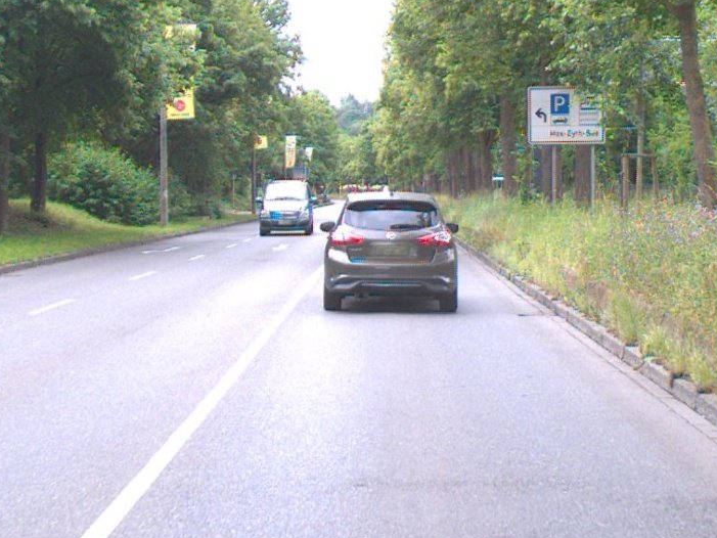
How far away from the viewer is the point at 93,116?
191ft

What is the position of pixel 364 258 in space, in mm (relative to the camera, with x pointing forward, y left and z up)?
(20716, -85, 132)

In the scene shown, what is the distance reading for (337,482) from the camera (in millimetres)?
8916

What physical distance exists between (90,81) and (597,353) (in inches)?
1368

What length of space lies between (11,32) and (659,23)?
873 inches

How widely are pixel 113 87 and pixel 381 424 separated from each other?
1536 inches

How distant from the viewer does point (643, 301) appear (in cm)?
1555

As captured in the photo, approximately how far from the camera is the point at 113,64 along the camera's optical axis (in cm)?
4712

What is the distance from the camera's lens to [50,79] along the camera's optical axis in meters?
48.5

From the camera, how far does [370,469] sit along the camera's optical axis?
30.2 ft

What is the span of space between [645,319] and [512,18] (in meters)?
21.5

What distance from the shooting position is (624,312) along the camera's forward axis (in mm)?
15789

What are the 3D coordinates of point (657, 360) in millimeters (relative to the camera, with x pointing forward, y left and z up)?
(14108, -2555, -745)

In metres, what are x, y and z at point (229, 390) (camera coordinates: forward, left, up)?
(12.98, 1.00, -0.90)

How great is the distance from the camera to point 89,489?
858cm

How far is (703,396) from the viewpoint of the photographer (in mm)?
11975
